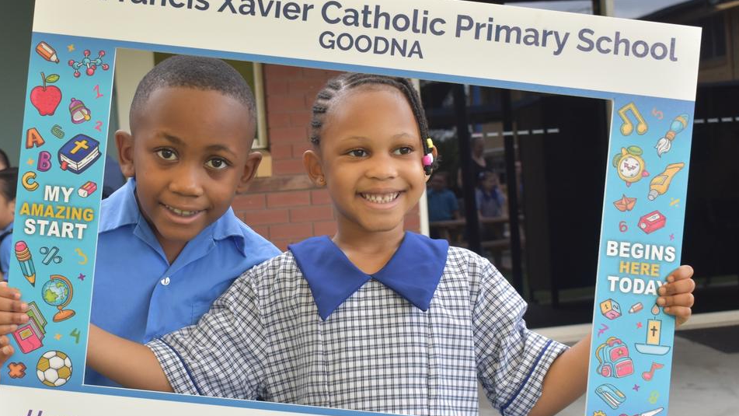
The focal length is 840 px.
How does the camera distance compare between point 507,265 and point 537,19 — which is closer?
point 537,19

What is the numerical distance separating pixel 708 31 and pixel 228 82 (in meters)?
5.11

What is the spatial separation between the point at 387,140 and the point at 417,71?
13 centimetres

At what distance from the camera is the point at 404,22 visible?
4.50 feet

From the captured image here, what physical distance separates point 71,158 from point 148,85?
22cm

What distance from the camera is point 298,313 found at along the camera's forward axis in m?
1.44

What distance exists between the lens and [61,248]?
134 cm

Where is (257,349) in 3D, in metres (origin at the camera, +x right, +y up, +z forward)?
(-0.19, -0.24, 1.43)

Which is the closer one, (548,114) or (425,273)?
(425,273)

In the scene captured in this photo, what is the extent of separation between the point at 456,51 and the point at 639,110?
0.32 metres

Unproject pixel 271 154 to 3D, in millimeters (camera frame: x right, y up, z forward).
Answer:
(-524, 287, 4468)

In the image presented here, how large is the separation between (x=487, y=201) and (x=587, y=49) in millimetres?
4129

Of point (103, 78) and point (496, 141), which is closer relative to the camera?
point (103, 78)

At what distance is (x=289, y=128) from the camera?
447cm

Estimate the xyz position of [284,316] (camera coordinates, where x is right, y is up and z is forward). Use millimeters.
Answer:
(-146, -187, 1445)

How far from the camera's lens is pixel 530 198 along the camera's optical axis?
18.2 ft

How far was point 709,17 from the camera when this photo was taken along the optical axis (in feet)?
18.9

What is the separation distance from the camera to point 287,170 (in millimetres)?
4405

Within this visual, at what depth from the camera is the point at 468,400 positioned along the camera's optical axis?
4.85ft

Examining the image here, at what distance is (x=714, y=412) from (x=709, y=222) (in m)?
2.09

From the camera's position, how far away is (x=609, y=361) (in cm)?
142
